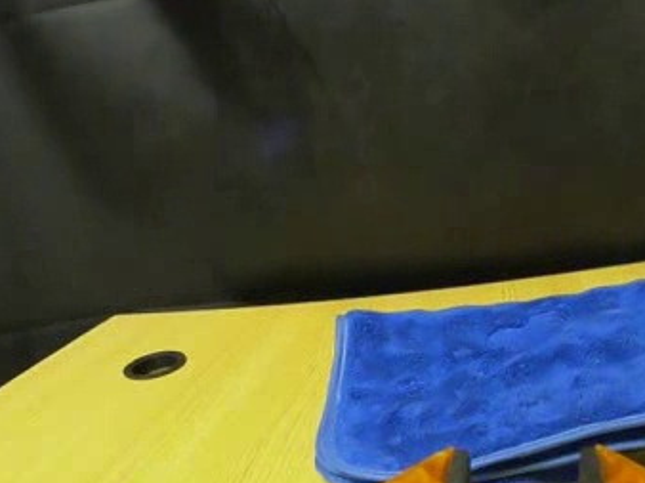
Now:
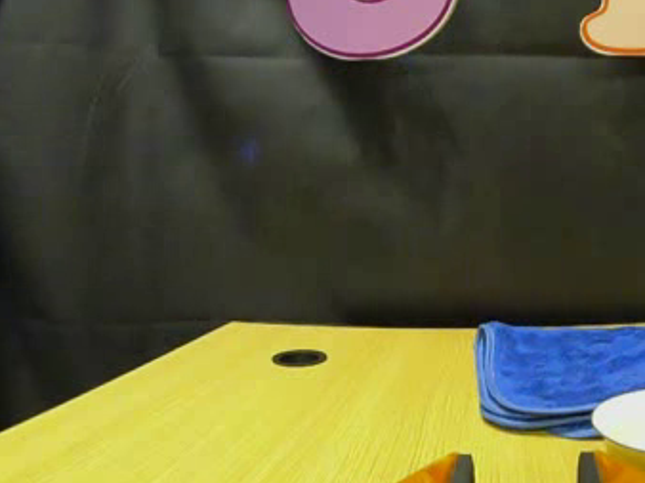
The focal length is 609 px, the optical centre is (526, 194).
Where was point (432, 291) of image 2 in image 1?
[326, 254]
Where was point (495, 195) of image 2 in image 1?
[374, 126]
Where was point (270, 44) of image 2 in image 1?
out of view
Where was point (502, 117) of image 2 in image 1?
[366, 23]
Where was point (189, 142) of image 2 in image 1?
[30, 117]
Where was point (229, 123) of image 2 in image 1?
[65, 86]
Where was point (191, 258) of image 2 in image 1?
[57, 251]
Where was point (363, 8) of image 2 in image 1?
out of view
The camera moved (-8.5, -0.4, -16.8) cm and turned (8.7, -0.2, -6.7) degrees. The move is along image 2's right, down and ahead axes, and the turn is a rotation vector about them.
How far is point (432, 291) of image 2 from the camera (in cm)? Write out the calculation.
In image 1: (326, 254)
Lens distortion: too large to triangulate
Depth ≈ 68.1 cm
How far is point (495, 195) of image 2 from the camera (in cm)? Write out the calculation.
In image 1: (374, 126)
Lens distortion: too large to triangulate
Depth ≈ 66.1 cm
